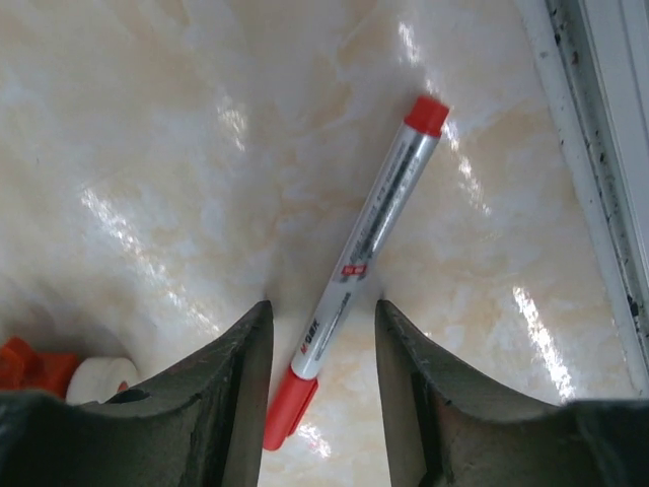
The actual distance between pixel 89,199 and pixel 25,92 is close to 0.032 m.
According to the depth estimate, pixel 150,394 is 0.069 m from the camera.
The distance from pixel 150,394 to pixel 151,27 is 0.089 m.
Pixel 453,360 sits 0.093 m from the camera.
